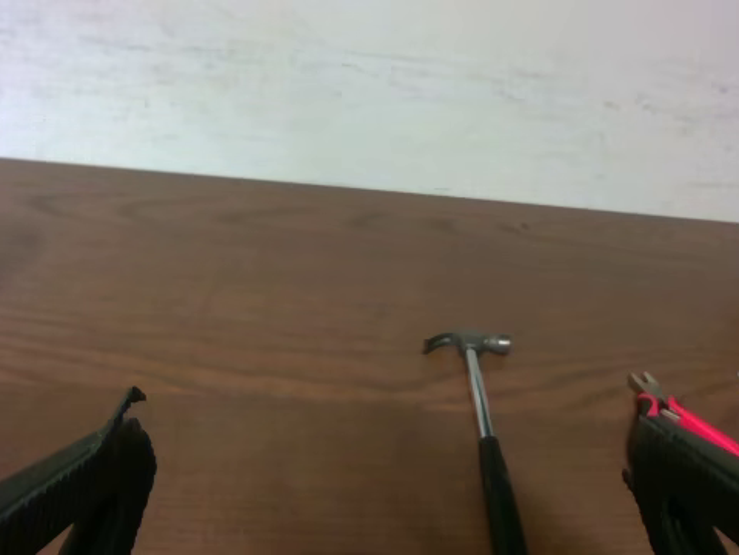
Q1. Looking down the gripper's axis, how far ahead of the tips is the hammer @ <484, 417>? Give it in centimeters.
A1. 18.2

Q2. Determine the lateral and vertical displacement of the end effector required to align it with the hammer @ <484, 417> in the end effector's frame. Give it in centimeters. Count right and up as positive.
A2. (6.1, -14.4)

